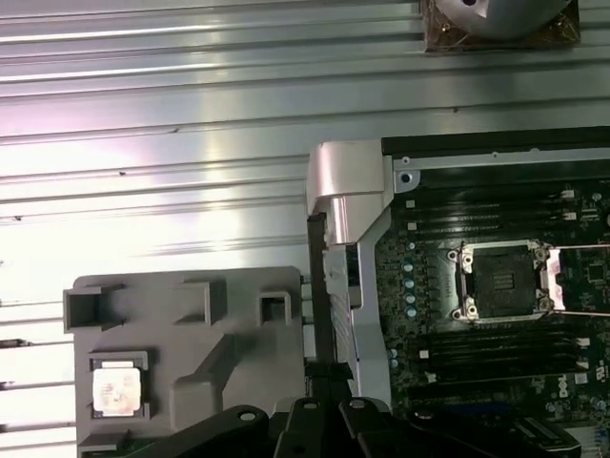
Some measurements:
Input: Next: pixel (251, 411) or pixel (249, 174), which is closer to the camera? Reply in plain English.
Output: pixel (251, 411)
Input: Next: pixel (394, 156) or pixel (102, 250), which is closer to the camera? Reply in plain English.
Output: pixel (394, 156)
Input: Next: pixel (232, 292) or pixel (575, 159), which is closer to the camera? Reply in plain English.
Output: pixel (575, 159)
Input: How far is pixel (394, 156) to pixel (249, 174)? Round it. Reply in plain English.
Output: Close to 0.20 metres.
